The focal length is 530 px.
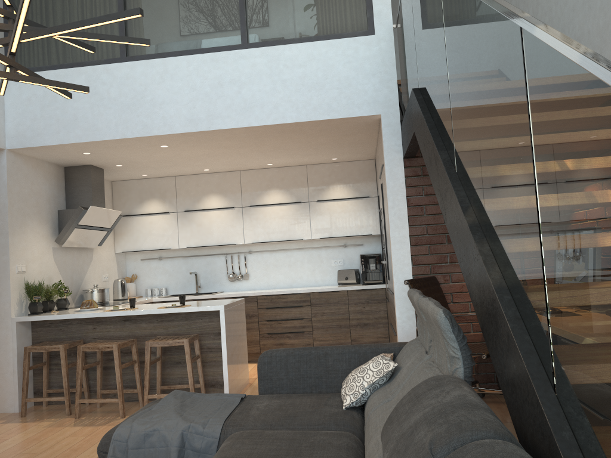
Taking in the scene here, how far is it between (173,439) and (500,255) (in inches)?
70.0

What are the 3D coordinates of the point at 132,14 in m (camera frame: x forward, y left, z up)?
(1.96, 0.64, 0.80)

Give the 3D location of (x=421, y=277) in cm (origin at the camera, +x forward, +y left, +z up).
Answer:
(444, -97, -40)

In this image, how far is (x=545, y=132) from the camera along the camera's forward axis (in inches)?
48.7

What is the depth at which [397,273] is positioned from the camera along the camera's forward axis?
4456mm

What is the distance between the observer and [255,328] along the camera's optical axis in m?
6.39

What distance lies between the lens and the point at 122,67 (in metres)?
4.82

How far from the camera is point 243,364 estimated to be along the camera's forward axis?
5162mm

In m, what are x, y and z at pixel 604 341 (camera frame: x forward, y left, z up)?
(1.01, -0.57, -0.21)

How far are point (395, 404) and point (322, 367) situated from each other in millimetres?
896

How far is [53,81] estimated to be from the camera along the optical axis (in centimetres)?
222

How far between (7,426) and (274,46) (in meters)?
3.90

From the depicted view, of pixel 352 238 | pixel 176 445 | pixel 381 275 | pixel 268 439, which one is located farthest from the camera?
pixel 352 238

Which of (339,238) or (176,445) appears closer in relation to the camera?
(176,445)

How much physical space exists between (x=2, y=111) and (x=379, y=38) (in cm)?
350

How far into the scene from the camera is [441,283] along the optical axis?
4.42 meters

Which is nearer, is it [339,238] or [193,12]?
[193,12]

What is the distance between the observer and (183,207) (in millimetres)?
6842

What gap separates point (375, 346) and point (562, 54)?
2349mm

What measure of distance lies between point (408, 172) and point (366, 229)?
7.02 ft

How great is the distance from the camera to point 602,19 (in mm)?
3318

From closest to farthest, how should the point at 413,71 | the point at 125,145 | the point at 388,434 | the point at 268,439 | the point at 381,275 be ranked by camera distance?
the point at 388,434 → the point at 268,439 → the point at 413,71 → the point at 125,145 → the point at 381,275

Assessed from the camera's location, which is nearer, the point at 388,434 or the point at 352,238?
the point at 388,434
